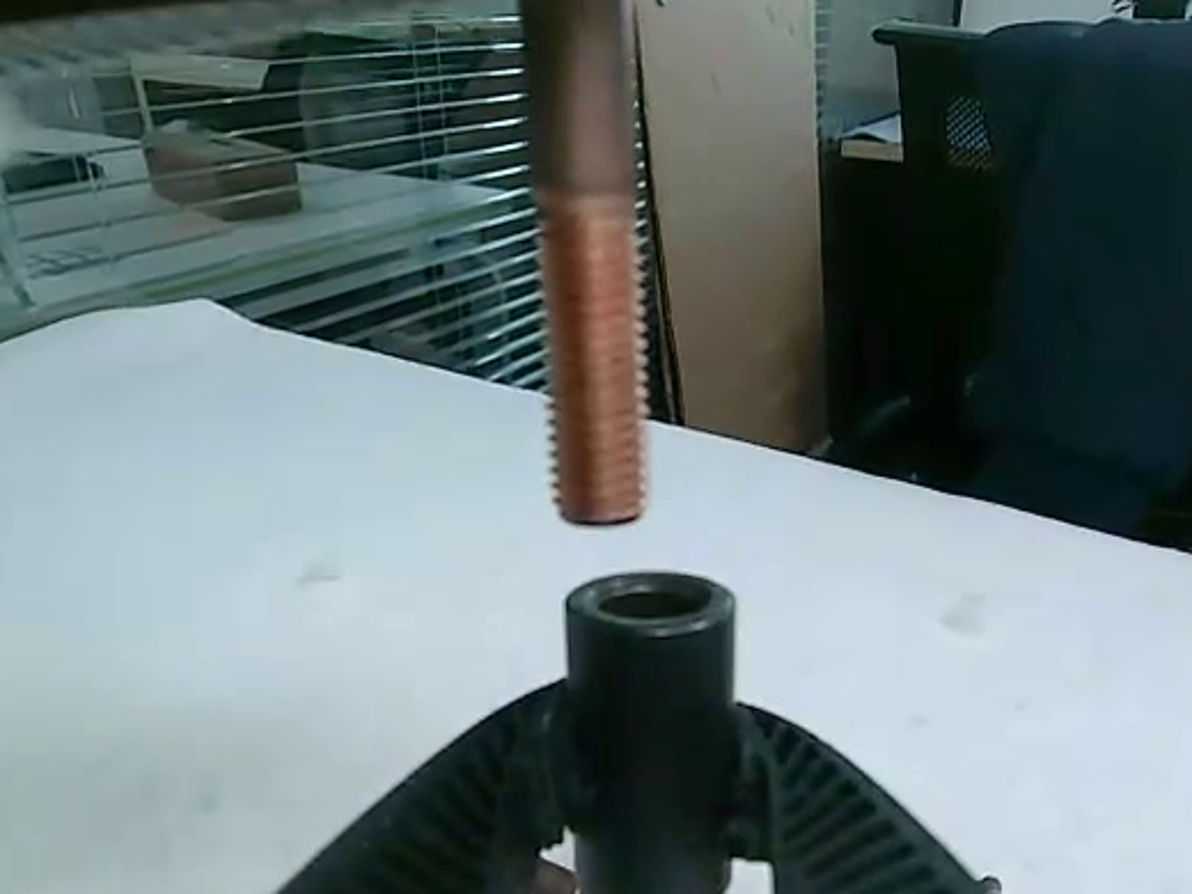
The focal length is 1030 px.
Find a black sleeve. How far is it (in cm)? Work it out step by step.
Pixel: (649, 734)
Opposite edges: (574, 746), (739, 746)
Span in the image = 739 - 574 = 165 px
Real span ≈ 2.0 cm
Depth = focal length * real span / span in the image = 1030 * 2.0 / 165 = 12.5 cm
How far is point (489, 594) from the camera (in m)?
0.379
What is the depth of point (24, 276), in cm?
70.8
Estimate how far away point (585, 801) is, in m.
0.123
